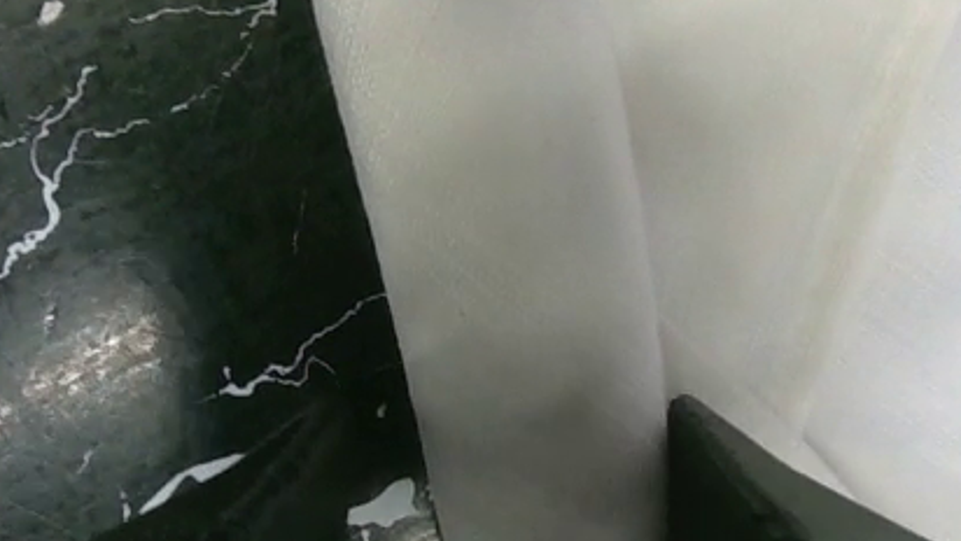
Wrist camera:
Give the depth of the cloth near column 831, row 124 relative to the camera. approx. 6 inches
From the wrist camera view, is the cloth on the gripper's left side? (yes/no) no
